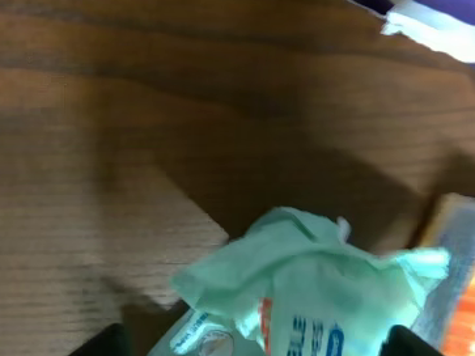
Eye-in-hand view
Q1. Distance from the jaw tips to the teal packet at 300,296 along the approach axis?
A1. 11 millimetres

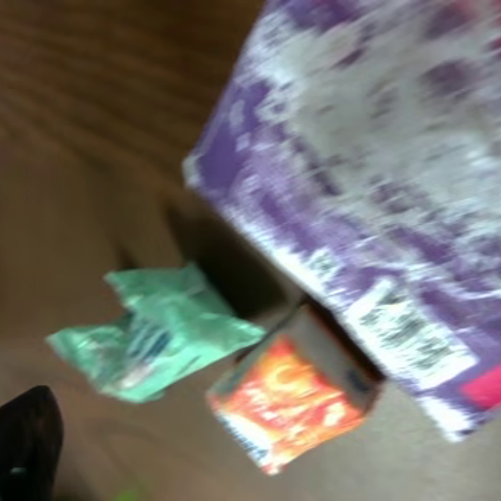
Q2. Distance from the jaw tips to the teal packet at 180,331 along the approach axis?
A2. 103 millimetres

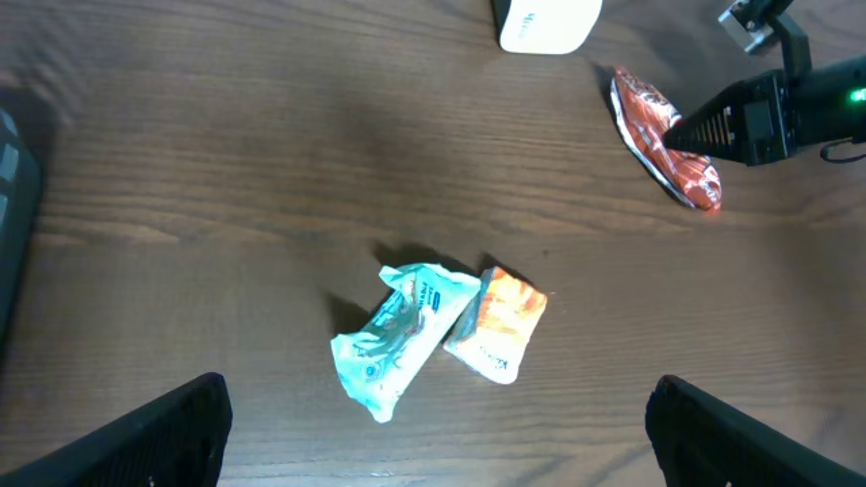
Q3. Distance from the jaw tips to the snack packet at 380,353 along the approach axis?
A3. 163 millimetres

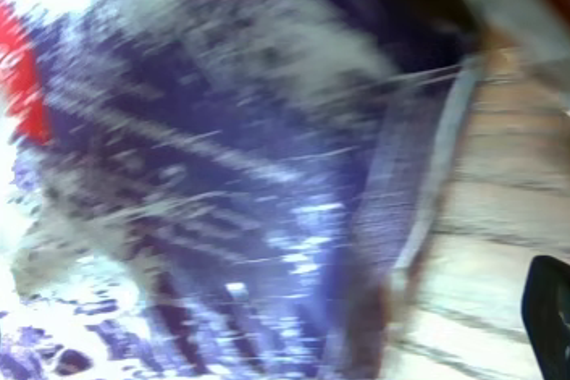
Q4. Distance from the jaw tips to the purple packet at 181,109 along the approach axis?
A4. 14 millimetres

